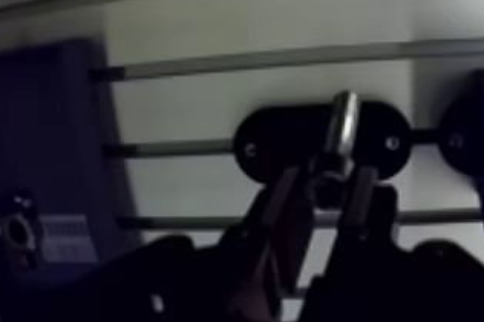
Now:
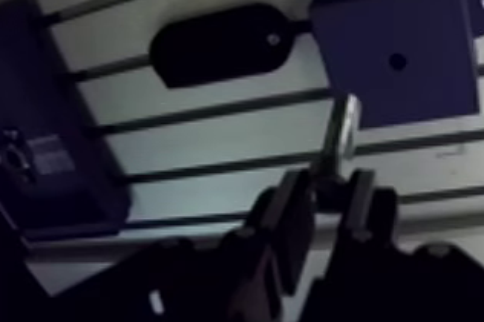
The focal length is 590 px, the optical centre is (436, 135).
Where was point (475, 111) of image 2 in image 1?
out of view
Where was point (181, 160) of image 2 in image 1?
hidden
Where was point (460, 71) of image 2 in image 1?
out of view
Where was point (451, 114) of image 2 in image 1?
out of view
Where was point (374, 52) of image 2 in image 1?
out of view
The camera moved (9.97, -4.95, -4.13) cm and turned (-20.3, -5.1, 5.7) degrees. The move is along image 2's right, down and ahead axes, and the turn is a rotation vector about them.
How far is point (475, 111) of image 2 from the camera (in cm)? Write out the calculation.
Same point in image 1: out of view, so can't triangulate
Estimated depth ~ 30.8 cm
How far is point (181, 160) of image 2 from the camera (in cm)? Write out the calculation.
Same point in image 1: hidden, so can't triangulate
Estimated depth ~ 42.3 cm
